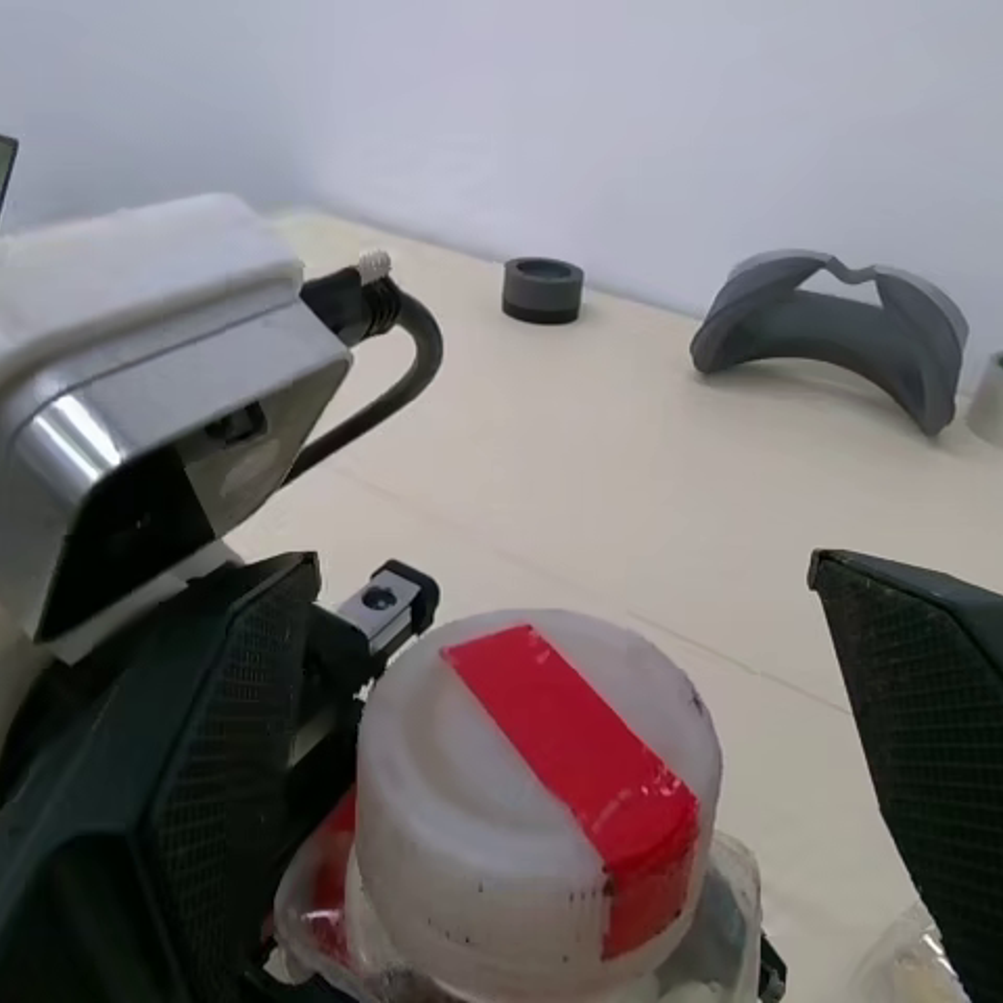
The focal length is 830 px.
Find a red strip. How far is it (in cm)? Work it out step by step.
Position in the image: (634, 809)
Edges: (516, 627), (672, 921)
Apparent span = √((672 − 516)² + (921 − 627)²) = 333 px
Real span ≈ 3.7 cm
Distance from the camera = focal length × real span / apparent span = 830 × 3.7 / 333 = 9.2 cm
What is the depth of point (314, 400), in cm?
10.3
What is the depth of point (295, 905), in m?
0.12
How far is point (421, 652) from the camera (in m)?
0.10
